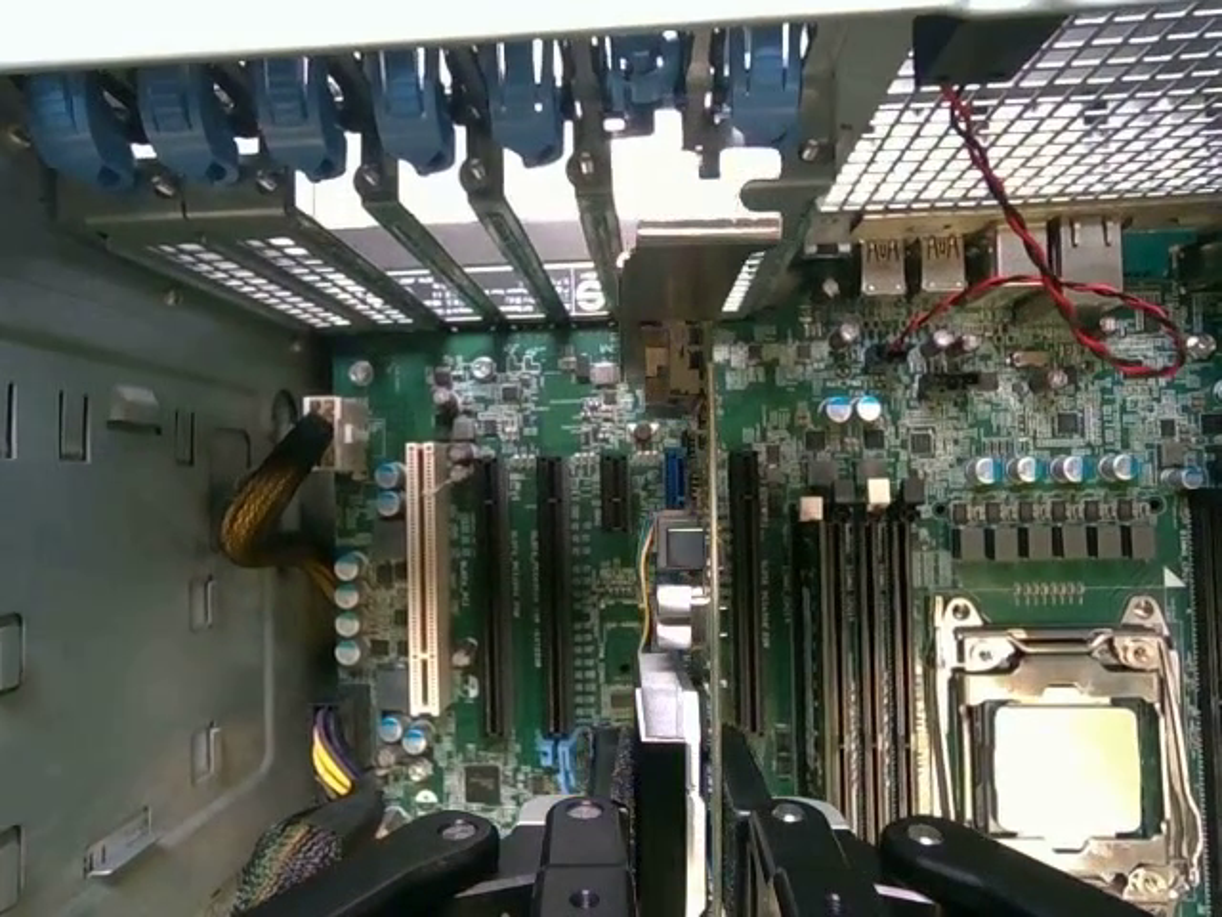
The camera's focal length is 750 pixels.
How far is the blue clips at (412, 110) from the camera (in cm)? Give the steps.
Real size ≈ 1.3 cm
Edge pixels: (374, 118), (447, 104)
Size in pixels = √((447 − 374)² + (118 − 104)²) = 74 px
Distance from the camera = focal length × real size ÷ size in pixels = 750 × 1.3 ÷ 74 = 13.2 cm
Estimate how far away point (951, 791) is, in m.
0.233
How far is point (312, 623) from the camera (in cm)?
24.7
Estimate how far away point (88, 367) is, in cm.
15.5
